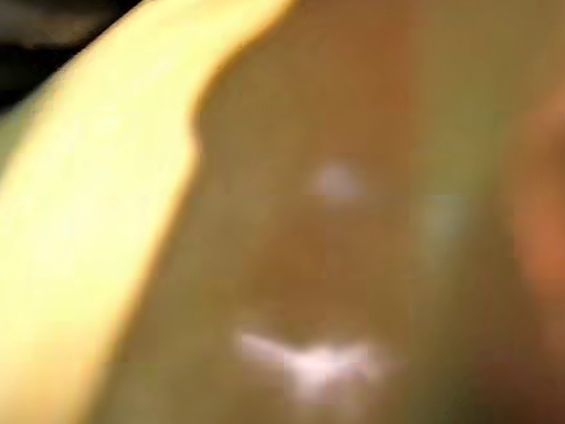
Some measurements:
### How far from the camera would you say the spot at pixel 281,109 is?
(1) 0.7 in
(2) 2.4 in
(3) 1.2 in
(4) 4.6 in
2

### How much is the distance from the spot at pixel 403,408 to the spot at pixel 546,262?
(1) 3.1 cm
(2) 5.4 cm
1

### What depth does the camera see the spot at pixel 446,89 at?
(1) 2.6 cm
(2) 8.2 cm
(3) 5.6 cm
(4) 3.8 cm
3

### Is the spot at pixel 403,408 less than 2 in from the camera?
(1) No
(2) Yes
1

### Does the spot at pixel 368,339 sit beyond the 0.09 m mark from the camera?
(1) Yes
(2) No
2

